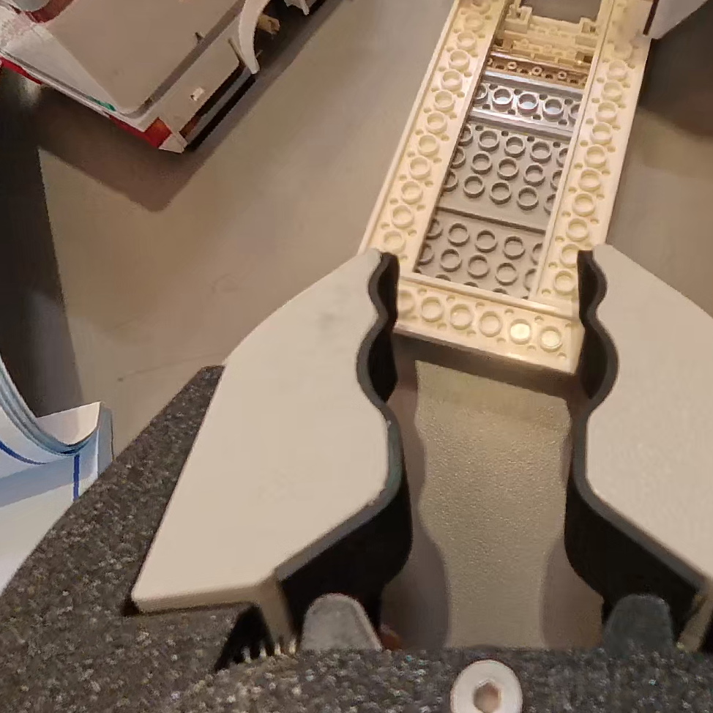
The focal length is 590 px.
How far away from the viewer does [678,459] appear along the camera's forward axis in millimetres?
70

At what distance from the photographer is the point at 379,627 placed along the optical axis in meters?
0.150

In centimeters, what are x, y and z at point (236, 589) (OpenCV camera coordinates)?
(-1.1, 2.4, 6.9)

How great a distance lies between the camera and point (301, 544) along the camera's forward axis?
0.234 ft

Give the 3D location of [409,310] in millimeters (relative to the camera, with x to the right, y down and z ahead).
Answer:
(15, -12, 154)

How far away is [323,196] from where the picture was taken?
0.610ft

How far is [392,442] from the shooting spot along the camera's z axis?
81mm

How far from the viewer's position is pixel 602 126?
0.155 metres

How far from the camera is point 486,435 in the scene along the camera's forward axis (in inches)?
6.14

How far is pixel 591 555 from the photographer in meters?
0.072

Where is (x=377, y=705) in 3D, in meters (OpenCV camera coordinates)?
(0.003, 0.029, 0.053)

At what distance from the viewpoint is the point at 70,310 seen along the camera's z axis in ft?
0.636
